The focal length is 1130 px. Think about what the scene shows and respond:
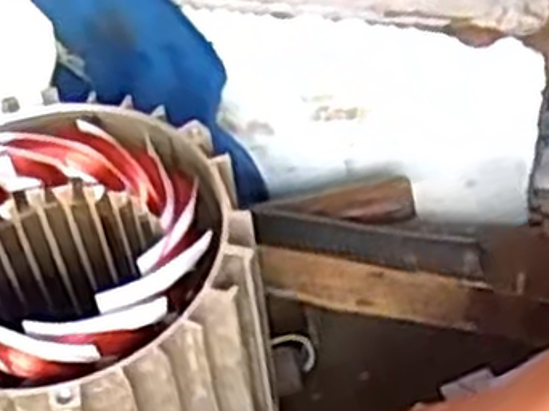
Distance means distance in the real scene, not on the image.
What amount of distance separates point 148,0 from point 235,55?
0.051 meters

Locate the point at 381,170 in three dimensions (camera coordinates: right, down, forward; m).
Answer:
(0.058, -0.019, 0.608)

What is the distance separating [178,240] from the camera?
0.409 m

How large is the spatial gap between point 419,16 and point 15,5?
0.669 ft

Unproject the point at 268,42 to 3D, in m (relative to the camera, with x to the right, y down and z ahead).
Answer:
(-0.003, -0.082, 0.570)

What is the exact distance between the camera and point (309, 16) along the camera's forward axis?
1.823 ft

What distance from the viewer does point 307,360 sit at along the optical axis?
0.530 meters

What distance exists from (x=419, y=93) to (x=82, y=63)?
0.170 meters

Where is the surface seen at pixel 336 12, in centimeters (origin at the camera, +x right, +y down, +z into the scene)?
(3.0, -9.4, 55.4)

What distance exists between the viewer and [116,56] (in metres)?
0.572

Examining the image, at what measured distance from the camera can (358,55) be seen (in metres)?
0.562

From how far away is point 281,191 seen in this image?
2.072ft

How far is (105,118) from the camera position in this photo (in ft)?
1.498

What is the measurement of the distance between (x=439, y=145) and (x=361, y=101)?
4.7 centimetres

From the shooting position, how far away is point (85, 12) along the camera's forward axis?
0.563 meters

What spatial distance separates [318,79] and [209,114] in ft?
0.207

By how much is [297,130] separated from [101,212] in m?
0.164

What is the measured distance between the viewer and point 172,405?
410 millimetres
